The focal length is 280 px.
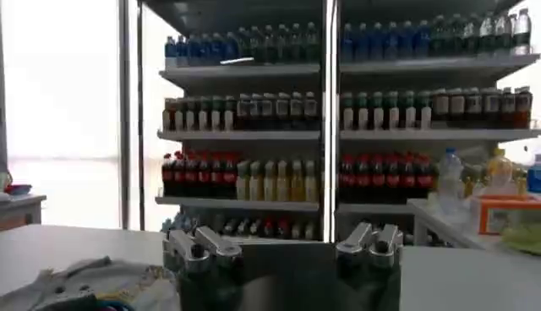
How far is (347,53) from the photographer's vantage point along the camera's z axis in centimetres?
143.4

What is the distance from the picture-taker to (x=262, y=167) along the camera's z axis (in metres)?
1.50

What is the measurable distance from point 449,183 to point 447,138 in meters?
0.46

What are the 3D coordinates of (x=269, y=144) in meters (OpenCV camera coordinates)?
(-0.028, -0.101, 1.766)

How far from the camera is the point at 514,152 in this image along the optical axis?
1564 millimetres

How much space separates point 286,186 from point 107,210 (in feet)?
5.81

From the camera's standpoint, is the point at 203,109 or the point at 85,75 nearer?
the point at 203,109

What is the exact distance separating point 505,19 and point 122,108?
98.71 inches

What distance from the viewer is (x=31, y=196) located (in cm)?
123.8

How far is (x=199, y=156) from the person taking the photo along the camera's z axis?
5.217 feet

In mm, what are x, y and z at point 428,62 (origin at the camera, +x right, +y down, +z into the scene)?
(738, -465, 1319)

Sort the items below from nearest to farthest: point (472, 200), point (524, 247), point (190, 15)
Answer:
1. point (524, 247)
2. point (472, 200)
3. point (190, 15)

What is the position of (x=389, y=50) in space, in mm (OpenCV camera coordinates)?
(581, -556, 1399)

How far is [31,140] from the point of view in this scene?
8.022 feet

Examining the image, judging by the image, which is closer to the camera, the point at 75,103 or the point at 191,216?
the point at 191,216

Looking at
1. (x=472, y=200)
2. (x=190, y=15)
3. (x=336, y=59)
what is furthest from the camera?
(x=190, y=15)

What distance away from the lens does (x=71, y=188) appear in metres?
2.41

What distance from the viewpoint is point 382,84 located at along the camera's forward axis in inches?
60.72

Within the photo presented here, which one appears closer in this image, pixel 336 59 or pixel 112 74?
pixel 336 59

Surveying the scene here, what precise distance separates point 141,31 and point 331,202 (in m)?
1.28

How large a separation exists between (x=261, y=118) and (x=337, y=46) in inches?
20.28

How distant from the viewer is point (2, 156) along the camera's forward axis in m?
2.47

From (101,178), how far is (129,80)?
858 millimetres
